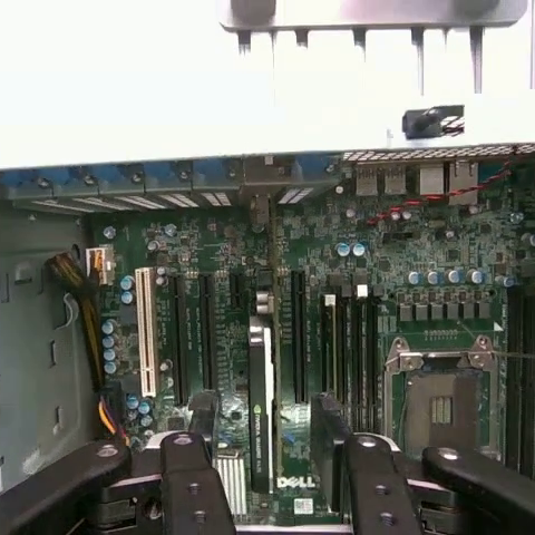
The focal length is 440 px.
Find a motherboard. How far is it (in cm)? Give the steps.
Location: (362, 292)
Edge pixels: (105, 367), (513, 328)
Size in the image = sqrt((513 - 105)**2 + (367 - 328)**2) = 410 px
Real size ~ 27.6 cm
Depth = focal length * real size / size in the image = 440 * 27.6 / 410 = 29.6 cm
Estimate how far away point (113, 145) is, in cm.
14.4
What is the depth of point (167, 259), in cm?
29.7
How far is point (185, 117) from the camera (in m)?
0.14
